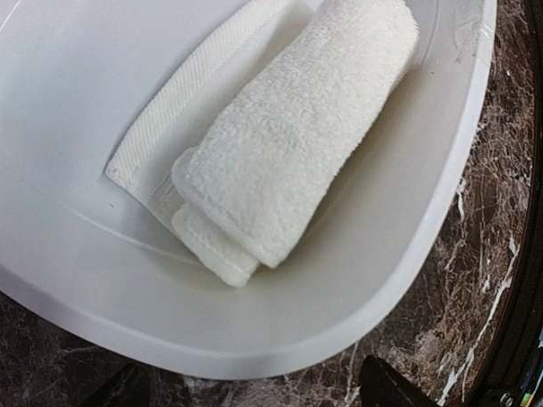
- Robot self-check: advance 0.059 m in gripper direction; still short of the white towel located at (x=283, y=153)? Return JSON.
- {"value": false}
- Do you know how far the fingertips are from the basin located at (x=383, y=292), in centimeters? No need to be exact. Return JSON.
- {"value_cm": 5}
